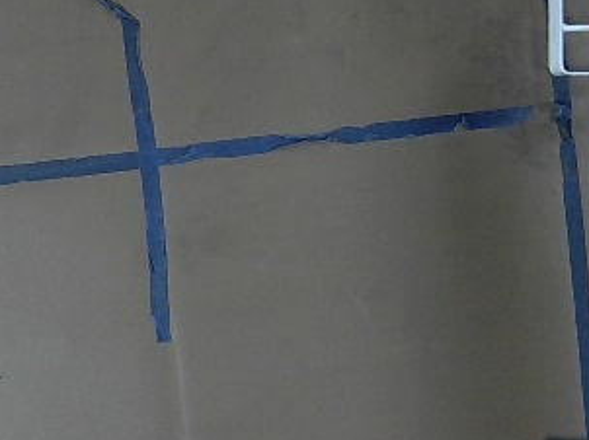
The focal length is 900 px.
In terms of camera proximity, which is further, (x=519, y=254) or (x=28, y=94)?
(x=519, y=254)

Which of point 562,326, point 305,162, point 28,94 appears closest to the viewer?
point 28,94

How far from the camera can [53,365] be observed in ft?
1.606

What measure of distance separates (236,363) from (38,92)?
18.5cm

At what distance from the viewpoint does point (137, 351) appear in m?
0.497

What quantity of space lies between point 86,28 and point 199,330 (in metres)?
0.177

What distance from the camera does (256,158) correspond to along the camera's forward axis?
49.8cm

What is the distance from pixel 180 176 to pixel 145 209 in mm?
26

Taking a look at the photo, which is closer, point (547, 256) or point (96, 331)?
point (96, 331)

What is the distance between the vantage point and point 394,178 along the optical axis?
513 mm

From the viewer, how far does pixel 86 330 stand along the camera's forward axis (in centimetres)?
49.1

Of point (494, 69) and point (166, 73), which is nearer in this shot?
point (166, 73)

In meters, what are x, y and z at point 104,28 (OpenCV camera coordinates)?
(-0.103, -0.104, 0.476)

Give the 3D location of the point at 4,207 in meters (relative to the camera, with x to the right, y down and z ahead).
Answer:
(-0.156, -0.006, 0.476)

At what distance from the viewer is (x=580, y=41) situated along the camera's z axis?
1.717 ft

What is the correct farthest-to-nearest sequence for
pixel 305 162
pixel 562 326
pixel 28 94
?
1. pixel 562 326
2. pixel 305 162
3. pixel 28 94

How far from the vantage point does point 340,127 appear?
505 millimetres

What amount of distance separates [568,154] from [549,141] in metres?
0.014

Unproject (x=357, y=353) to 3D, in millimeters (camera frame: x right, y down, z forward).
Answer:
(34, 74, 519)

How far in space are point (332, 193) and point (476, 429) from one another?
0.515 feet

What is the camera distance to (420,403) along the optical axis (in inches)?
20.80

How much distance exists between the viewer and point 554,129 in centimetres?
52.7

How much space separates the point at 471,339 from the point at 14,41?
303 mm
